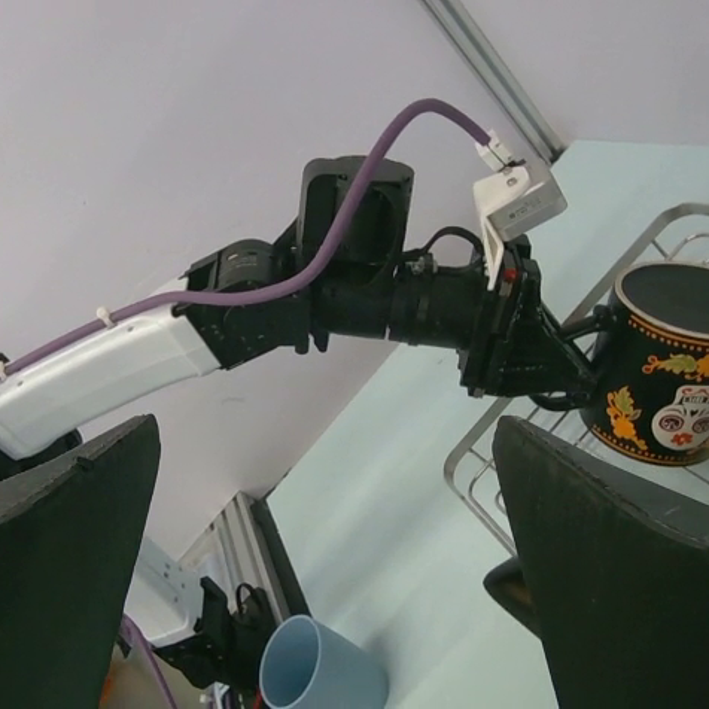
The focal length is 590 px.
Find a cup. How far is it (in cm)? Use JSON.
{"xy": [318, 672], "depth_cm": 48.4}
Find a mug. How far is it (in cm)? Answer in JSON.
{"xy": [682, 367], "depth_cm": 37.4}
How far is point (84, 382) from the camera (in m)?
0.415
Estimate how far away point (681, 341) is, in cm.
36.7
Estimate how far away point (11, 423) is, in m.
0.423
